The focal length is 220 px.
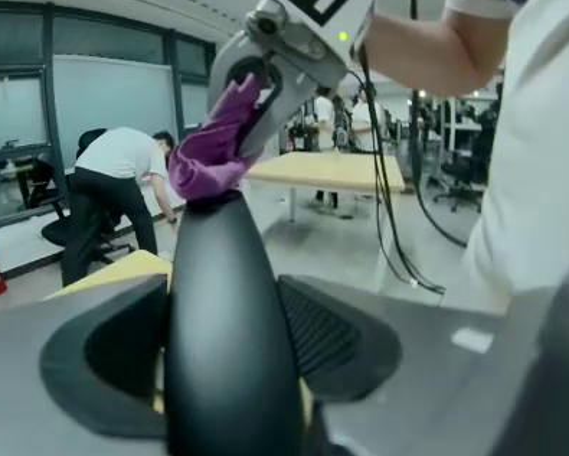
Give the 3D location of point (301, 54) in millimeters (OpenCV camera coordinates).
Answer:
(23, -141, 148)

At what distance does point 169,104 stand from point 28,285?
2.67m

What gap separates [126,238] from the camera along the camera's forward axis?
1.97 metres

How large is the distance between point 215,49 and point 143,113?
1918mm

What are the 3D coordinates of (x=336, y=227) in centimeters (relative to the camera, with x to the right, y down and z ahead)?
(56.8, 0.0, 249.2)

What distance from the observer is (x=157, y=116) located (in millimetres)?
2205

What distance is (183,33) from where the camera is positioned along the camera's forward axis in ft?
6.95

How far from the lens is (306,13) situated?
4.67 inches

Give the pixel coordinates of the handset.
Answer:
(221,360)

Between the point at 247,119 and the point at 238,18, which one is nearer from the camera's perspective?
the point at 247,119

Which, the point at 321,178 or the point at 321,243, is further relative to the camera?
the point at 321,243

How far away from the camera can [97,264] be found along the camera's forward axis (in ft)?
4.57

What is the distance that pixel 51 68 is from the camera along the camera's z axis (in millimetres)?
883

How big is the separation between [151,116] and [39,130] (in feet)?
4.52

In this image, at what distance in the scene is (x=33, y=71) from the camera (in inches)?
29.79

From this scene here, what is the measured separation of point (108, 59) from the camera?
1363mm

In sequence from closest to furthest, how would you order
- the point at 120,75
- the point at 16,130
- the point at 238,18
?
the point at 16,130, the point at 120,75, the point at 238,18

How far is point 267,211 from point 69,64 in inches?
114.66
